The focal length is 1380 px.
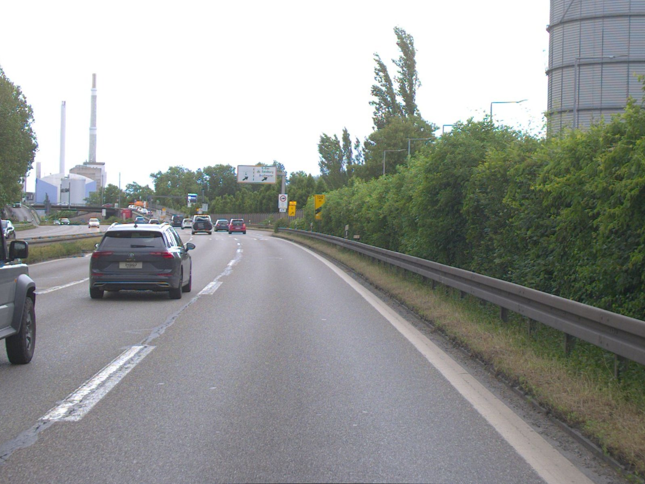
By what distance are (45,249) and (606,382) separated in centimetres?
3949

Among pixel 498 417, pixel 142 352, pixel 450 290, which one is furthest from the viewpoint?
pixel 450 290

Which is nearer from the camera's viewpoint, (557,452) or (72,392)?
(557,452)

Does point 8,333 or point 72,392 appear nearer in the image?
point 72,392

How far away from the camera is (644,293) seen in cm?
1316

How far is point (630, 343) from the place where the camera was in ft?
35.4

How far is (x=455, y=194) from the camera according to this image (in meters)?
26.3

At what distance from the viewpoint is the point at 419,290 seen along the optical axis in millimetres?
26449

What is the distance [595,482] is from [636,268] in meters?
4.80

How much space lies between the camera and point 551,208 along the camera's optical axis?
59.5 ft

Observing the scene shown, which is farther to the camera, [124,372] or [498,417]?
[124,372]

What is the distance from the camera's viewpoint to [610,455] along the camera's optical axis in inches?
346

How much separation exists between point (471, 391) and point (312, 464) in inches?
162

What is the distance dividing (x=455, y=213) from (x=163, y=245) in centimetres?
582

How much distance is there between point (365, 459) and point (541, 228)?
399 inches

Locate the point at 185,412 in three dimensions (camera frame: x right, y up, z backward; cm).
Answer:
(-109, -134, -1093)

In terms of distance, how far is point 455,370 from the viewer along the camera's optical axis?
14.3 meters

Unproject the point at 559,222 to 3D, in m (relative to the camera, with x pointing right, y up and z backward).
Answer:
(3.06, 0.25, -17.88)

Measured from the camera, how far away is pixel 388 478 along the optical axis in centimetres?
827

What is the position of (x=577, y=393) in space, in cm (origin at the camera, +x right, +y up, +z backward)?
(207, -122, -1122)

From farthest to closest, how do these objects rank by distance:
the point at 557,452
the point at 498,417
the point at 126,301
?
the point at 126,301
the point at 498,417
the point at 557,452

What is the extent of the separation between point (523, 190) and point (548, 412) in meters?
9.02

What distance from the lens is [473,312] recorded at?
65.3 feet
